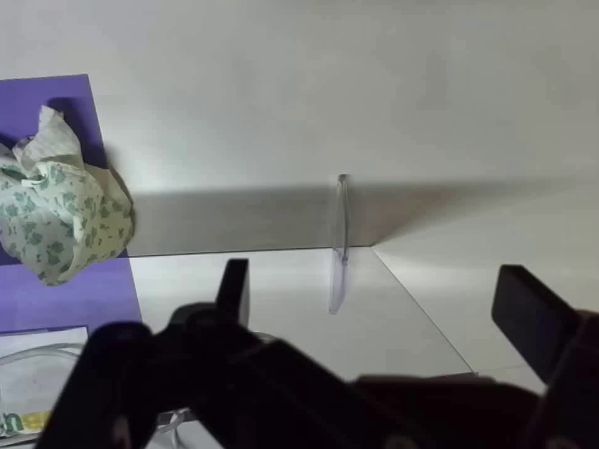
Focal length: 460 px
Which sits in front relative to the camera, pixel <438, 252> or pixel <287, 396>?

pixel <287, 396>

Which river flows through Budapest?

The Danube.

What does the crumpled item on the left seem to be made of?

Cloth

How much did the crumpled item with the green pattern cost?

Can't tell from the photo.

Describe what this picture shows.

A robot's dark gripper is in front of pale surfaces, with a thin clear object near the middle and a crumpled, green-patterned item on purple at the left.

